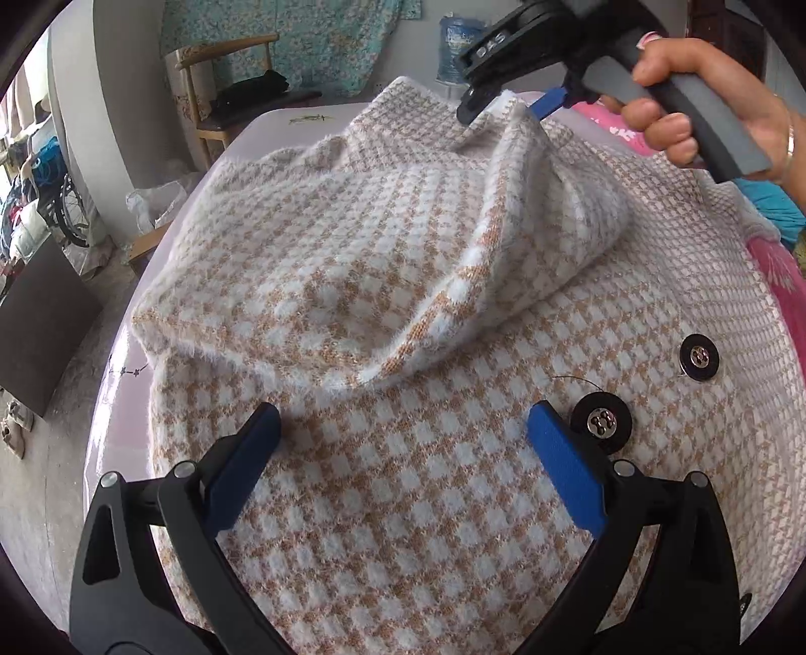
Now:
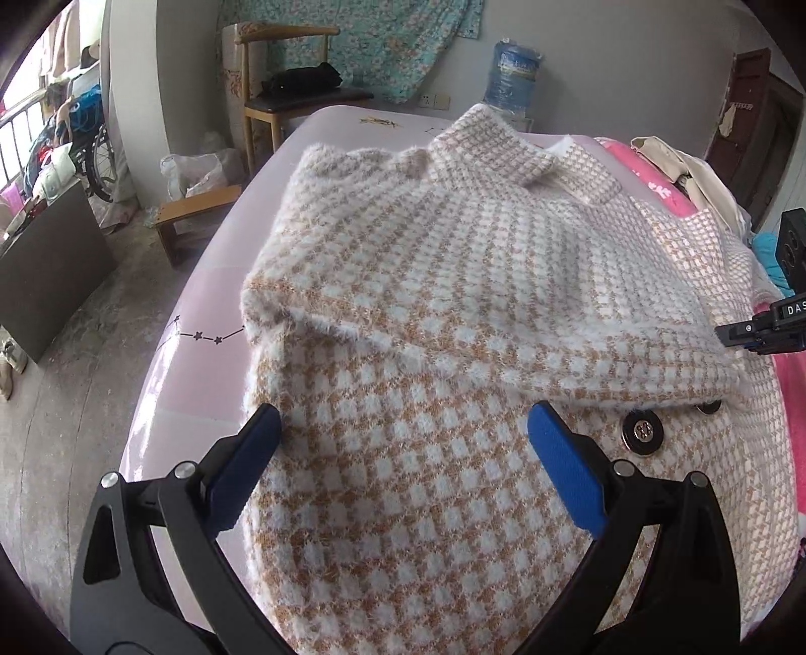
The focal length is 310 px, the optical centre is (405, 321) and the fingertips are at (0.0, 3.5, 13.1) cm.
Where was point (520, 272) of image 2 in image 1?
[418, 236]
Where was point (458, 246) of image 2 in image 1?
[346, 227]
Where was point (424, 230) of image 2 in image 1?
[311, 220]
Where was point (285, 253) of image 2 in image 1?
[162, 281]
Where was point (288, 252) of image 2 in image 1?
[164, 281]
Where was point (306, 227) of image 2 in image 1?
[186, 251]
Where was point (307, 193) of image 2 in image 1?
[199, 214]
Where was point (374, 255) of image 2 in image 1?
[241, 264]
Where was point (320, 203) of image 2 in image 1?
[206, 220]
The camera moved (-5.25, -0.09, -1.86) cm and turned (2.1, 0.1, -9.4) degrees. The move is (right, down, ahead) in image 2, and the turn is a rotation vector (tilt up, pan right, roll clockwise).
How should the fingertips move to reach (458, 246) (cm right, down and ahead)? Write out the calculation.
Match in image 1: (346, 227)
Lens distortion: small
Corrected for the turn = (346, 227) rotated by (-2.1, -0.1, 9.4) degrees = (361, 231)
Parallax in x = 361 − 458 = -97 px
Pixels from centre = 361 − 405 = -44 px
Depth = (focal length × move right − pixels from centre × move ahead) ÷ parallax = (310 × (-5.25) − (-44) × (-1.86)) ÷ (-97) = (-1627.5 − 81.84) ÷ (-97) = -1709.34 ÷ (-97) = 17.6 cm
Right of the camera ≈ 3.1 cm
Down from the camera ≈ -4.4 cm
From the fingertips = (right, down, depth) − fingertips = (3.1, -4.4, 17.6) − (0.0, 3.5, 13.1) = (3.1, -7.9, 4.5) cm
Between the fingers? no
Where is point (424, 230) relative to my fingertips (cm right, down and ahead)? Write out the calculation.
Match in image 1: (311, 220)
Lens distortion: small
Corrected for the turn = (311, 220) rotated by (-2.1, -0.1, 9.4) degrees = (328, 219)
Parallax in x = 328 − 424 = -96 px
Pixels from centre = 328 − 405 = -77 px
Depth = (focal length × move right − pixels from centre × move ahead) ÷ parallax = (310 × (-5.25) − (-77) × (-1.86)) ÷ (-96) = (-1627.5 − 143.22) ÷ (-96) = -1770.72 ÷ (-96) = 18.4 cm
Right of the camera ≈ 1.2 cm
Down from the camera ≈ -5.6 cm
From the fingertips = (right, down, depth) − fingertips = (1.2, -5.6, 18.4) − (0.0, 3.5, 13.1) = (1.2, -9.1, 5.3) cm
Between the fingers? no
